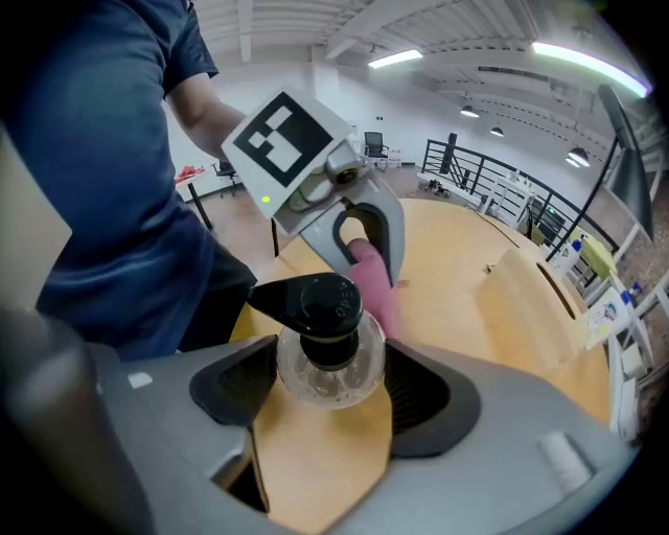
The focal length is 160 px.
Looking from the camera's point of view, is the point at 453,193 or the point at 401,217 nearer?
the point at 401,217

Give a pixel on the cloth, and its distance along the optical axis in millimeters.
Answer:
(371,277), 133 millimeters

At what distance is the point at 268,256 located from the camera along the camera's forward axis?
157.4 centimetres

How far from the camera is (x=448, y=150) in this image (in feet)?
8.574

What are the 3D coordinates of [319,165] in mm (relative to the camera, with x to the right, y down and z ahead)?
(-9, -66, 98)

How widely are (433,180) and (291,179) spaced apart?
3.430 meters

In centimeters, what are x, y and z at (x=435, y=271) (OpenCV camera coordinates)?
(20.6, 1.8, 28.2)

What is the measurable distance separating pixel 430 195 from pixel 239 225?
3166mm

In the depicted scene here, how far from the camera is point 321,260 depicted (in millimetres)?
314

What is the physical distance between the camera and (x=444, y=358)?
0.162 feet

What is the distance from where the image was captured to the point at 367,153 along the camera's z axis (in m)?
3.189

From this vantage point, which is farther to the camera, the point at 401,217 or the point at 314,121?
the point at 401,217

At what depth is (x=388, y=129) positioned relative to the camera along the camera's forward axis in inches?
121.99

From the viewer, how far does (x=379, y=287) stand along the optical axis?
0.130 meters

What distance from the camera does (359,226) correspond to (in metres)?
0.402

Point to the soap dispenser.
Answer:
(326,340)

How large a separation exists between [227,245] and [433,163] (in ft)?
14.470

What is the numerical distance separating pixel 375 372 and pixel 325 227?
117 millimetres

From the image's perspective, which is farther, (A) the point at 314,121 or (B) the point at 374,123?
(B) the point at 374,123
